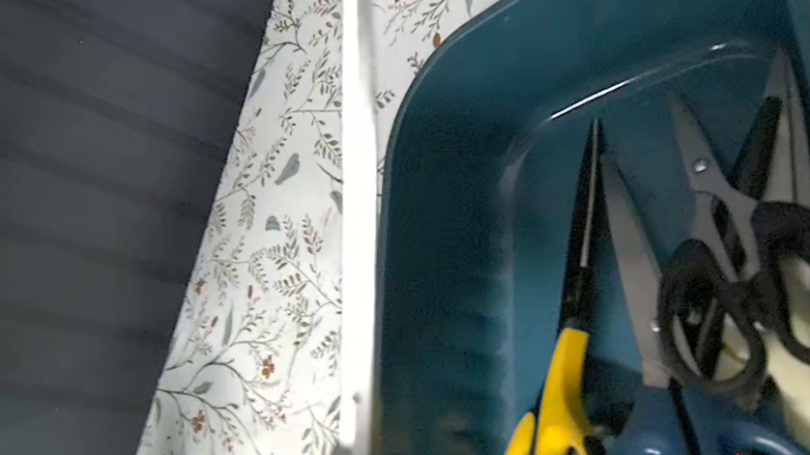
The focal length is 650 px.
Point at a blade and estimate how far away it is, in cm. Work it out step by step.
Location: (640, 274)
Endpoints: (614, 161), (664, 384)
Apparent size = sqrt((664 - 614)**2 + (384 - 161)**2) = 229 px
Actual size ~ 8.6 cm
Depth = focal length * actual size / apparent size = 650 * 8.6 / 229 = 24.4 cm
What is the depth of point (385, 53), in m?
0.423
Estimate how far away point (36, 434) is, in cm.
52.6
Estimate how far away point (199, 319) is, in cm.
51.3
